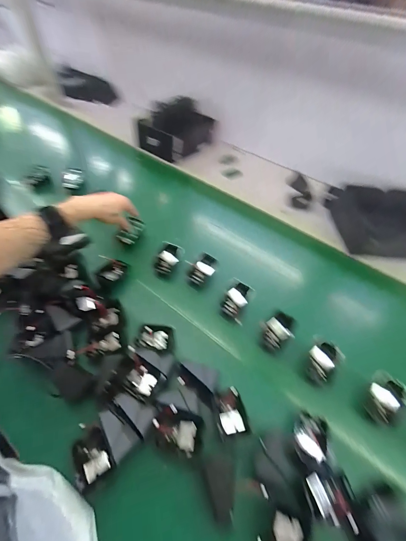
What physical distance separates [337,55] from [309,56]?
0.510ft

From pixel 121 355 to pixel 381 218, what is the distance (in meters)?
0.82

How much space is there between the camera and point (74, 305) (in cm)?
43.3

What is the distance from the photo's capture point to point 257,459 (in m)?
0.33

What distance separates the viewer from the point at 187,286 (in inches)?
20.69

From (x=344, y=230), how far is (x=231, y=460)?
748 millimetres

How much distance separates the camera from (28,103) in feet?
3.70

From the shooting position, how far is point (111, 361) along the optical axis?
38.5 cm

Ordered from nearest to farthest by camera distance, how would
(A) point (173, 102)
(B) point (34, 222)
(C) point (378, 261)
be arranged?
(B) point (34, 222), (C) point (378, 261), (A) point (173, 102)

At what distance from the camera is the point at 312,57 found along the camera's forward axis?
115.2 centimetres

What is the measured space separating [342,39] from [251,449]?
5.339ft

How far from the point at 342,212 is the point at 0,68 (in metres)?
2.21

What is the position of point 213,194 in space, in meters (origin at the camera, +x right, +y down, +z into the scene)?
(0.030, -0.228, 0.733)

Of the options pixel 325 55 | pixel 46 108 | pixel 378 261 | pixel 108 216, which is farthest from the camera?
pixel 325 55

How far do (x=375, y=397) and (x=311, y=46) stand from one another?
1.42 m

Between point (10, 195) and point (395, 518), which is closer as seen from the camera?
point (395, 518)

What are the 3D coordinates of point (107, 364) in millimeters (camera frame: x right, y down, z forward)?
(-149, 147, 385)

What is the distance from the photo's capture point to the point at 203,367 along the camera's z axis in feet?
1.33

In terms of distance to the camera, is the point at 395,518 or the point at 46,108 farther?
the point at 46,108

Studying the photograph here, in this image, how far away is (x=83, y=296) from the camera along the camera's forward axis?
1.519ft

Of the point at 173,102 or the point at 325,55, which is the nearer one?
the point at 173,102

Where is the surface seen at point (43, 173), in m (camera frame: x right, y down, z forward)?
(-0.453, -0.276, 0.699)

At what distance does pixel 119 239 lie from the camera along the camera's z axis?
0.57 metres
